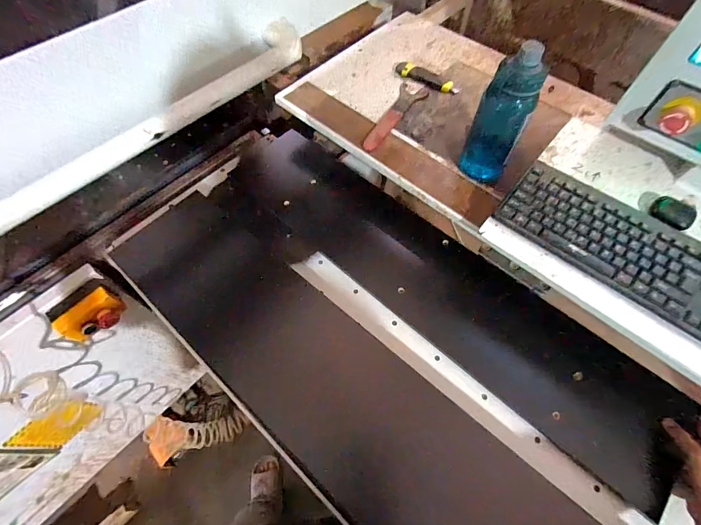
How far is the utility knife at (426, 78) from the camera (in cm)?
81.0
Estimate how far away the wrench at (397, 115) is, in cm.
75.3
